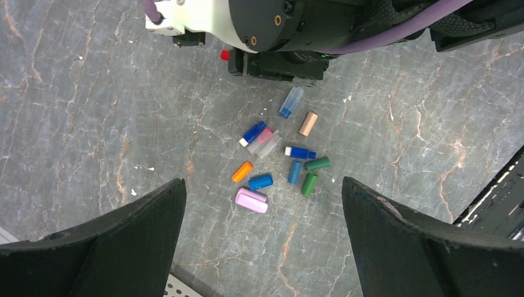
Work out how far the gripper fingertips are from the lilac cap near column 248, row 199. The gap is 21.4 cm.
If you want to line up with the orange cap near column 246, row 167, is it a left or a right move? Easy: left.
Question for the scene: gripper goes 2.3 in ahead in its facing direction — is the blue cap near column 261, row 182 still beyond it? Yes.
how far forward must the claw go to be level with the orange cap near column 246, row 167 About 12.9 cm along the axis.
